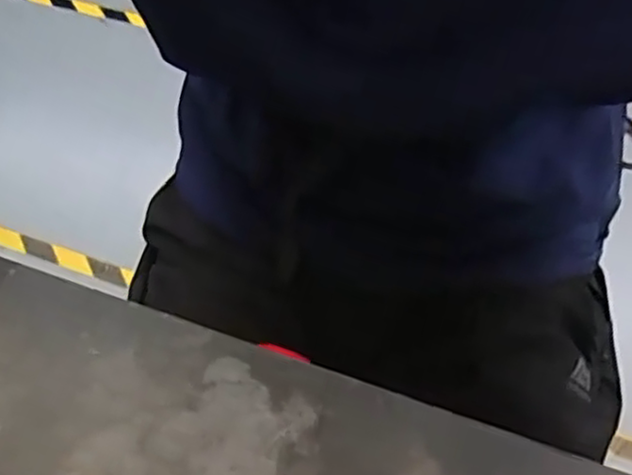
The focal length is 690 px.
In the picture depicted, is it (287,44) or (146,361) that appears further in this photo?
(287,44)

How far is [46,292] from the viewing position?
34.1 cm

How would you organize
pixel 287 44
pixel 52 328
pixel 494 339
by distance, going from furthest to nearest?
pixel 494 339 > pixel 287 44 > pixel 52 328

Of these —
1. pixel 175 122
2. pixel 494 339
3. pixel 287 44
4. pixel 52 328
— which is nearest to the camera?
pixel 52 328

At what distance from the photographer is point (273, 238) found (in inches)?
19.28

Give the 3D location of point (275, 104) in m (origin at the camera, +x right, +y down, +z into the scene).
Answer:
(-0.026, -0.085, 0.445)

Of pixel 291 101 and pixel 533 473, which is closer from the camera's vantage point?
pixel 533 473

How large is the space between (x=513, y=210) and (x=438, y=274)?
0.066m

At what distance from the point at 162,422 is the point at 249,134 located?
25.1 cm

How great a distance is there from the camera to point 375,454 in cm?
29.6

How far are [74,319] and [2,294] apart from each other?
0.149 ft

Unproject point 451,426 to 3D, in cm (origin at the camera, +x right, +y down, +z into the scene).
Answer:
(5.9, 8.3, 30.7)

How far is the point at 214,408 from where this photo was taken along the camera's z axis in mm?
305

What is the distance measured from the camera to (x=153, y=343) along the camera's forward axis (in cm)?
32.8

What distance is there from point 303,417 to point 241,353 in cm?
4.4

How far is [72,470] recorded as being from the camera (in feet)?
0.940

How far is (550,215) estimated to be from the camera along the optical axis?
48.3 cm

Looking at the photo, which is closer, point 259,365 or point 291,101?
point 259,365

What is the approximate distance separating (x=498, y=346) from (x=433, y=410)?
0.187 meters

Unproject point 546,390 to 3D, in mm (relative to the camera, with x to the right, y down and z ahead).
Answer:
(157, 105, 482)

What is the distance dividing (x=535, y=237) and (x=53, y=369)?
32.6 centimetres

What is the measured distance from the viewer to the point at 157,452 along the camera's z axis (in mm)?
290

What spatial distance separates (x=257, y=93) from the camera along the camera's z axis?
0.444 m
